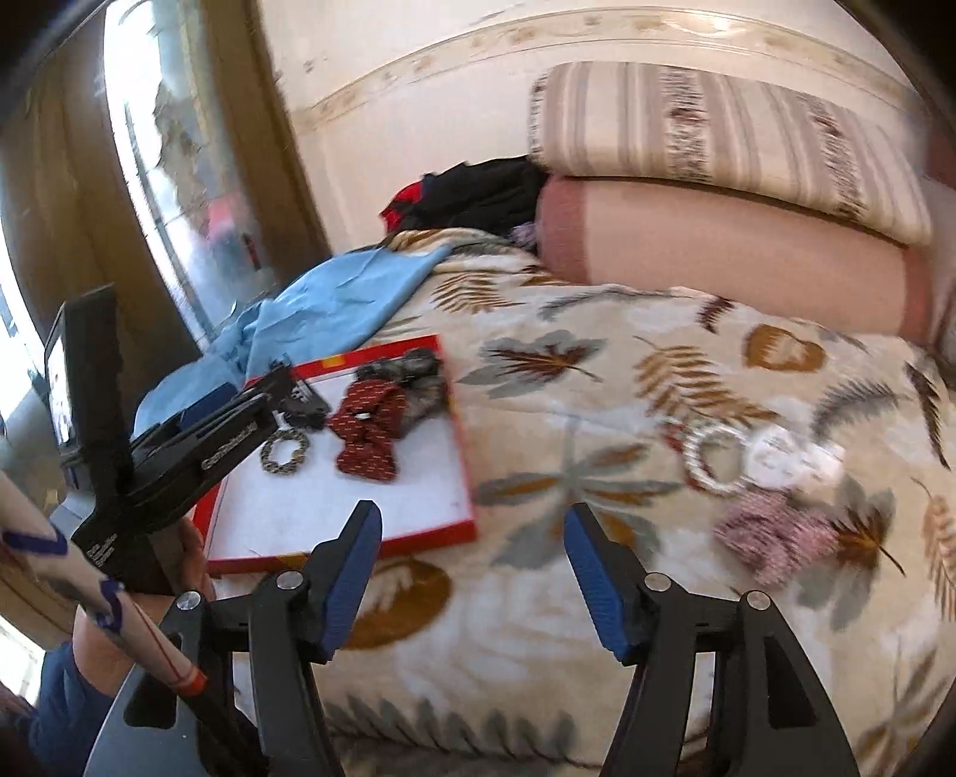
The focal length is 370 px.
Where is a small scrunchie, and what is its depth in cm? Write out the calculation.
Location: (366, 419)
Edge pixels: (358, 475), (370, 379)
Apparent span = √((370 - 358)² + (475 - 379)²) = 97 px
True span ≈ 8.5 cm
Depth = focal length · true span / apparent span = 370 · 8.5 / 97 = 32.4 cm
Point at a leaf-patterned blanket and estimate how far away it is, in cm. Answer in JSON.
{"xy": [476, 664], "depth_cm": 18.4}
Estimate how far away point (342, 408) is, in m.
0.324
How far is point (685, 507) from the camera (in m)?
0.241
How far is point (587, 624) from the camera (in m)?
0.193
